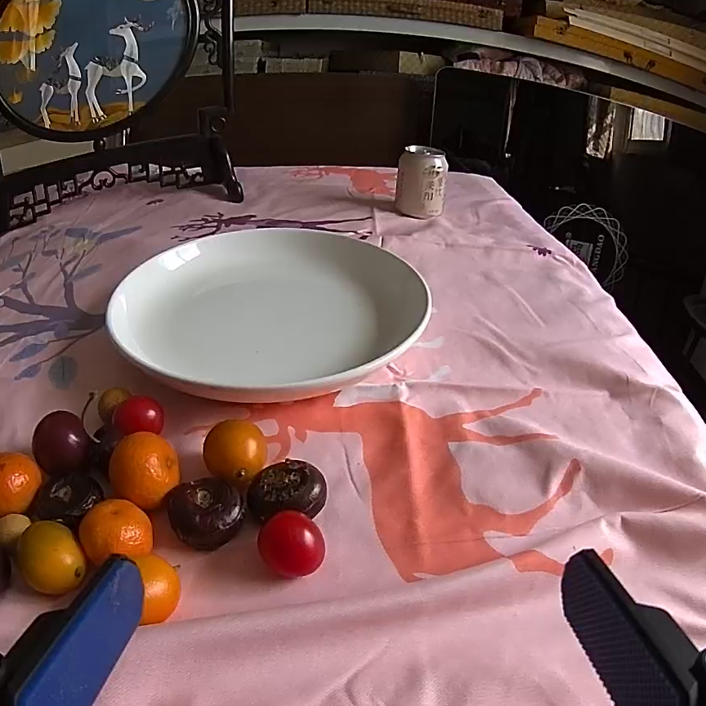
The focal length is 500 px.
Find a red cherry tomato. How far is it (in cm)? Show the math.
Pixel: (291, 545)
Edge pixels: (270, 519), (313, 571)
Apparent size = sqrt((313 - 270)^2 + (571 - 519)^2) = 67 px
True size ≈ 3.2 cm
Depth = focal length * true size / apparent size = 500 * 3.2 / 67 = 23.9 cm
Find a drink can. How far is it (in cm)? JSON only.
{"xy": [423, 169], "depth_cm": 58.1}
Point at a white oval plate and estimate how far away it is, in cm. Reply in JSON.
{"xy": [269, 313], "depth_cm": 40.5}
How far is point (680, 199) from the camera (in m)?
1.176
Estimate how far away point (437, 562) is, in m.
0.246
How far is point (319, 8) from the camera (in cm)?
100.8
